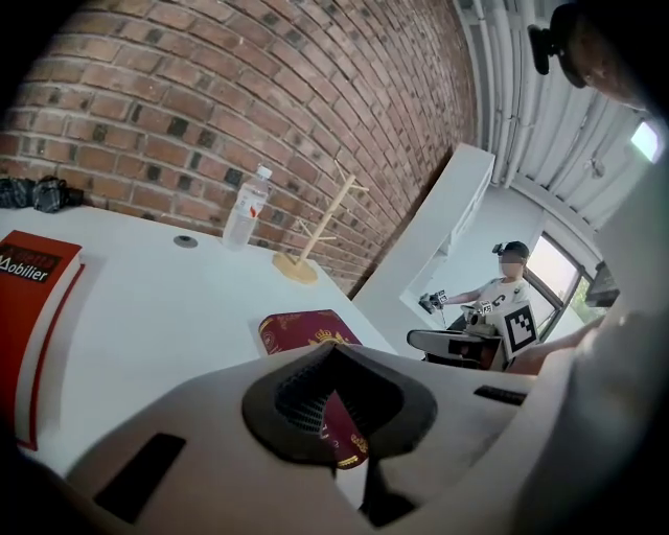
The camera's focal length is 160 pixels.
distance camera the spot at (x=356, y=269)
(1) 0.73 m
(2) 1.04 m
=> (2) 1.04 m
Based on this photo, what's the distance between the spot at (x=405, y=325) and the spot at (x=461, y=280)?
(1) 2.54 m
(2) 0.41 m
(3) 0.76 m
(4) 1.39 m
=> (4) 1.39 m
For this image, is the spot at (x=405, y=325) less than 2 m away from the camera?
(1) No
(2) Yes
=> (2) Yes
Quick one: depth of the spot at (x=230, y=365)?
(1) 0.17 m
(2) 0.03 m
(3) 0.09 m
(4) 0.05 m
=> (1) 0.17 m
Distance of the spot at (x=253, y=283) relative to the spot at (x=230, y=365)?
(1) 0.20 m
(2) 0.12 m
=> (1) 0.20 m
Between the spot at (x=303, y=341) and the spot at (x=356, y=269), how far is it?
(1) 1.49 m
(2) 0.85 m
=> (2) 0.85 m
